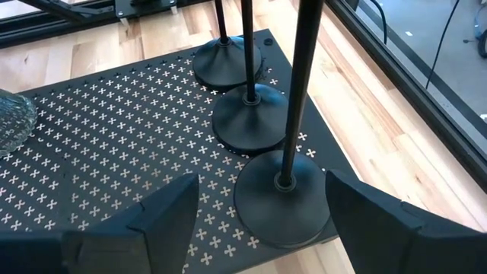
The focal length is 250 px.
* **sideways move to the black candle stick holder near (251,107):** 0.3 centimeters left.
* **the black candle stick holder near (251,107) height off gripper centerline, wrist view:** 0.9 centimeters up.
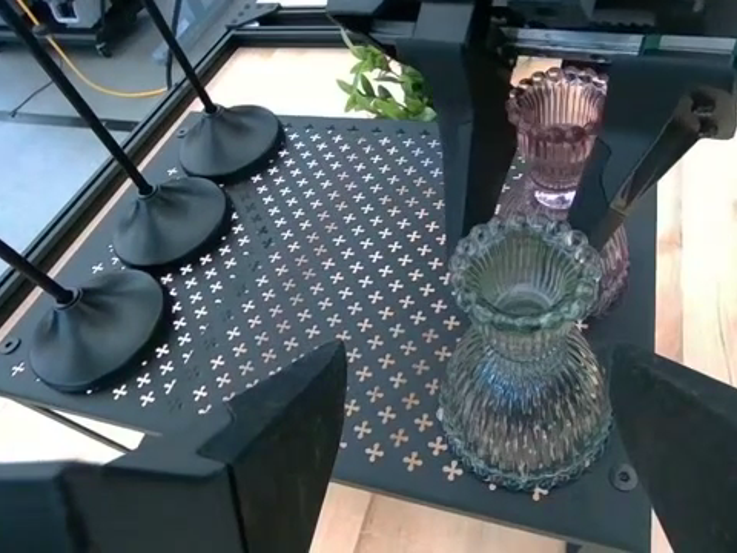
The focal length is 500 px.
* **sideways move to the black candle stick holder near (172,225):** 15.9 centimeters left.
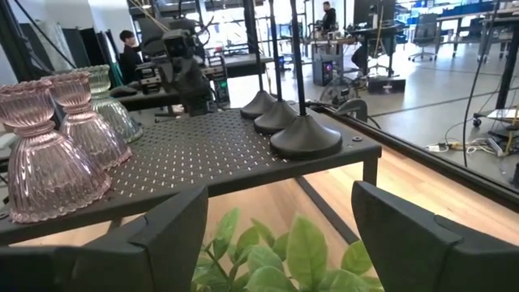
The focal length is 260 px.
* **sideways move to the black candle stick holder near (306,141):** 3.3 centimeters right.
